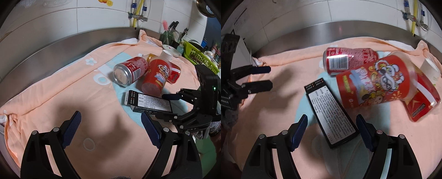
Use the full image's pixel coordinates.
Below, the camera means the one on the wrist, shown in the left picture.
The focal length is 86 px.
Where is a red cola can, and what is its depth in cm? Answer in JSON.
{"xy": [129, 71], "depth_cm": 19.3}
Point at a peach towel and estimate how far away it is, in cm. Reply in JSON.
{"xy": [72, 96], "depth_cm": 20.6}
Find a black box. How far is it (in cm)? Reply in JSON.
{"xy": [148, 102], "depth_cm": 19.0}
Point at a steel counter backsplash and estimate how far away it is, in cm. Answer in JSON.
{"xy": [69, 45], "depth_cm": 23.8}
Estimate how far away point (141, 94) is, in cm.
20.3
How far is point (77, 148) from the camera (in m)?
0.127
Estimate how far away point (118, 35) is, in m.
0.415
